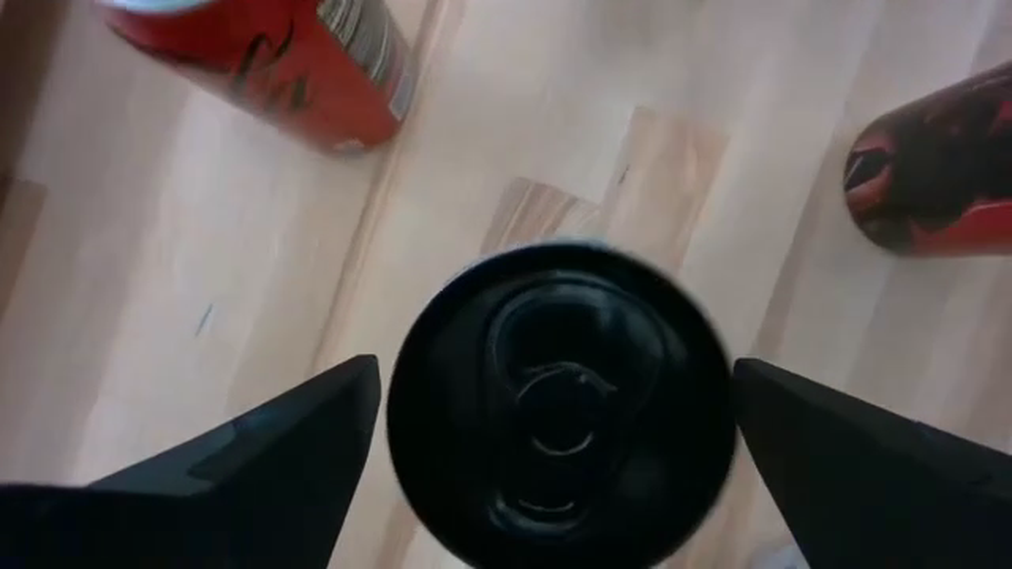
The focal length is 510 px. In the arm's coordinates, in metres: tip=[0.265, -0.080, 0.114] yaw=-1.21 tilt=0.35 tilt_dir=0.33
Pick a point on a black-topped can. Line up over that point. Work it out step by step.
Black-topped can: at (562, 402)
Where the gripper would land: (557, 378)
Gap right in the picture ~ -0.001 m
Gap up in the picture ~ -0.003 m
Picture right, in the arm's axes = (cos(yaw), sin(yaw)) = (cos(-1.21), sin(-1.21)) = (0.353, -0.936)
Picture up, in the arm's axes = (-sin(yaw), cos(yaw)) = (0.936, 0.353)
Move = gap right * picture right + gap up * picture up = -0.001 * (0.353, -0.936) + (-0.003) * (0.936, 0.353) = (-0.003, 0.000) m
New position = tip + move = (0.265, -0.080) + (-0.003, 0.000) = (0.262, -0.080) m
Distance to move = sqrt((-0.003)**2 + 0.000**2) = 0.003 m
Lined up already (within 0.02 m)? 0.003 < 0.02, so yes
